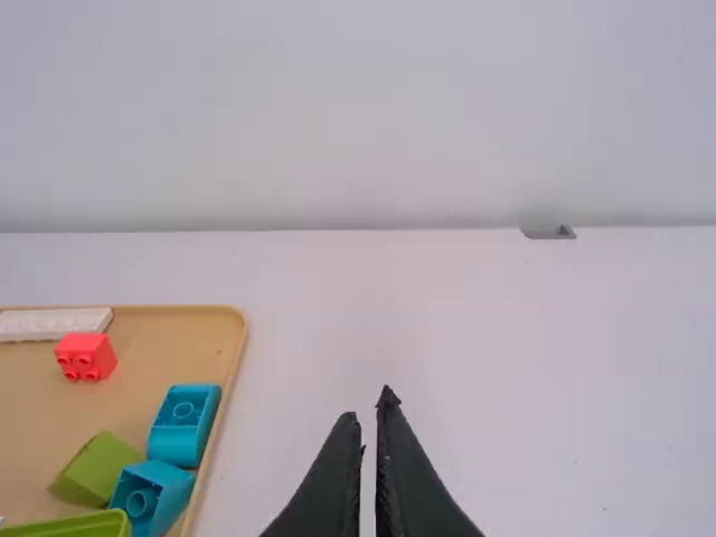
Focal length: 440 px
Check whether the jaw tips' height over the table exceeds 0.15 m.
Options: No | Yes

Yes

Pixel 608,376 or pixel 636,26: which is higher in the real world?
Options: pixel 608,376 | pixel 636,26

pixel 636,26

